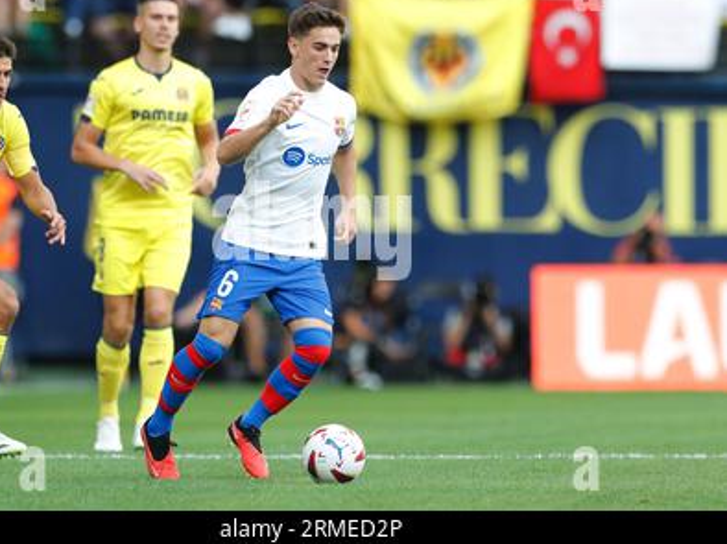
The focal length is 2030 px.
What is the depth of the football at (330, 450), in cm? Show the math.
Edges: (302, 453), (366, 454)
Actual size ≈ 31.4 cm
Size in the image = √((366 - 302)² + (454 - 453)²) = 64 px
Distance from the camera = focal length × actual size / size in the image = 2030 × 31.4 / 64 = 996.0 cm
